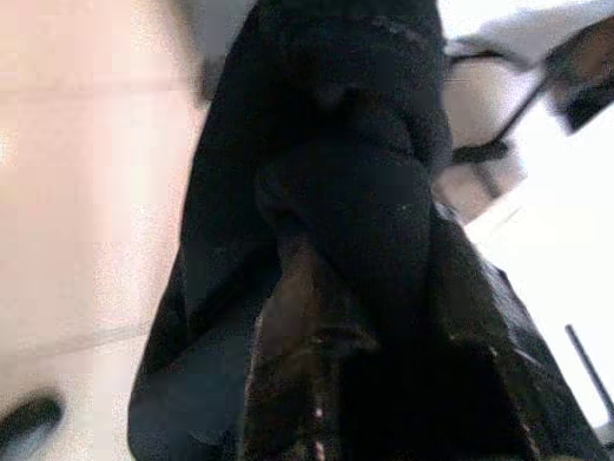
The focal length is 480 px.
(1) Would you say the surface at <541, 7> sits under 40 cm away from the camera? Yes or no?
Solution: No
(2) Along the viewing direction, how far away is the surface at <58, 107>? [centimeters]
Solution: About 91.1 cm
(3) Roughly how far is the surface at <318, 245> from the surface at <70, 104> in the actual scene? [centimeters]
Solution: About 100.2 cm
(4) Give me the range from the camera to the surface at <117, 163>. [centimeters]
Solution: About 88.4 cm
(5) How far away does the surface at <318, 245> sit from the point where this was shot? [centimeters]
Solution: About 6.5 cm
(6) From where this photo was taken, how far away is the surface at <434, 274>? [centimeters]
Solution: About 6.2 cm
